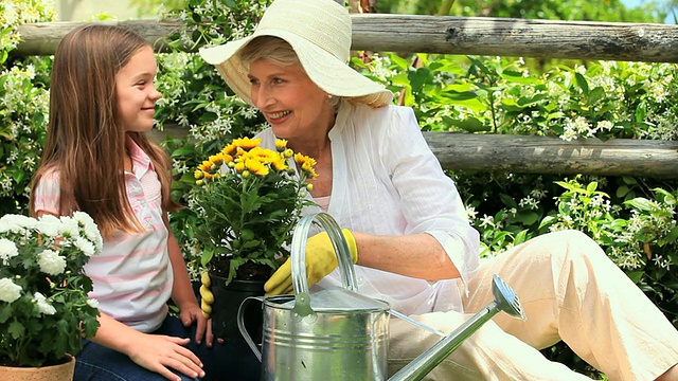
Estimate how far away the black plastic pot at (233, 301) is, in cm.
208.8
